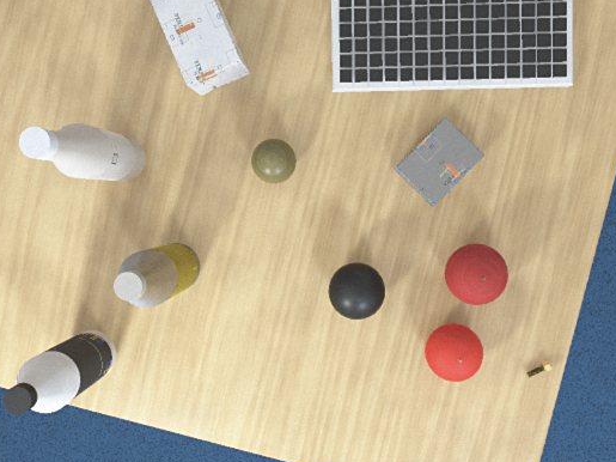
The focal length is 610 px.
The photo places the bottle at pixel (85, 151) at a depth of 64cm.
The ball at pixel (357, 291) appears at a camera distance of 73cm.
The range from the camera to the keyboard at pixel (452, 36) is 76cm.
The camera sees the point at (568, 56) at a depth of 75cm.
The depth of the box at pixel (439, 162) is 75cm.
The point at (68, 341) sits 75cm from the camera.
